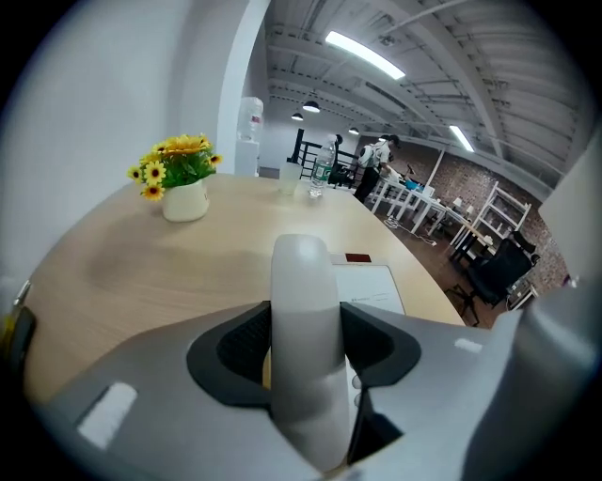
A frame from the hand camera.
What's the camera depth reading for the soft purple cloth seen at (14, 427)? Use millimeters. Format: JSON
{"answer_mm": null}

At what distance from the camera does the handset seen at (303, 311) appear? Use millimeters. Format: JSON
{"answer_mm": 84}

